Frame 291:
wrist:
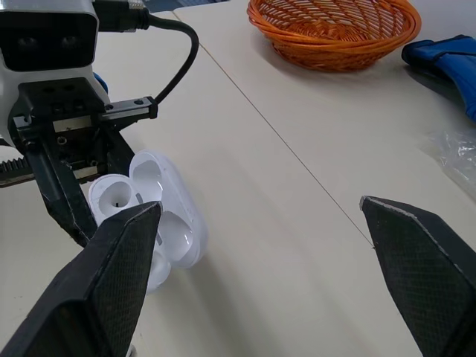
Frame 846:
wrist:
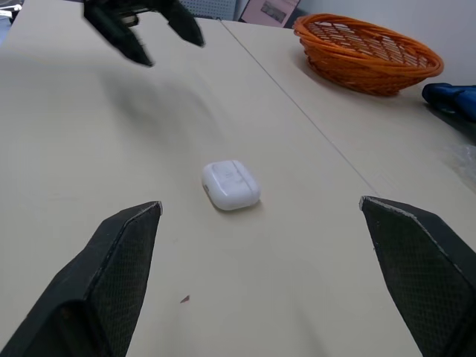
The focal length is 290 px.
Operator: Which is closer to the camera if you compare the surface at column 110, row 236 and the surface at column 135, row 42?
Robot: the surface at column 110, row 236
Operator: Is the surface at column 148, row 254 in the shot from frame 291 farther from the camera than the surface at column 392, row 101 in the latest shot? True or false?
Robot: false
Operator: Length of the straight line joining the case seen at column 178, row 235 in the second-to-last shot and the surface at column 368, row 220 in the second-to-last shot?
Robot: 3.0 in
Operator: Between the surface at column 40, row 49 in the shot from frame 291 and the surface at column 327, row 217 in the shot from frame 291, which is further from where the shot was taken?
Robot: the surface at column 327, row 217 in the shot from frame 291
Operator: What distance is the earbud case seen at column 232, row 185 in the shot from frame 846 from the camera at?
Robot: 9.6 in
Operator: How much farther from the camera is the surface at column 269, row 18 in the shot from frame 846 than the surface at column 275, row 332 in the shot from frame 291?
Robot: 30.5 in
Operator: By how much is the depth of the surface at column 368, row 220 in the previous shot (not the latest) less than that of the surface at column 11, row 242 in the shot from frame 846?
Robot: 3.4 in
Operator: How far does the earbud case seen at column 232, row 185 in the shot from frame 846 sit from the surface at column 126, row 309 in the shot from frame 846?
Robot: 6.9 in
